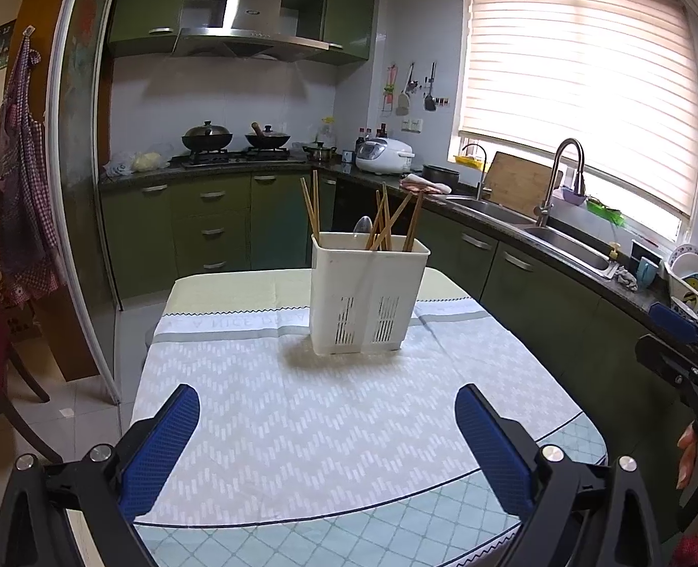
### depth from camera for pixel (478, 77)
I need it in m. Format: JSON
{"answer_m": 1.42}

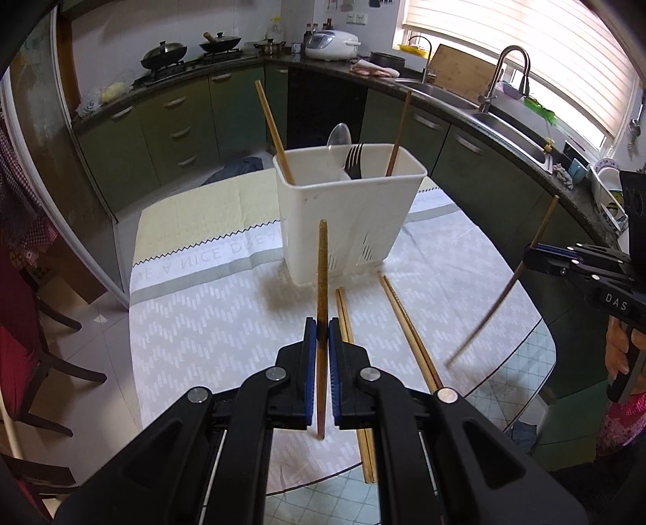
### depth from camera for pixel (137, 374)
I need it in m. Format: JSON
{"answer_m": 0.22}

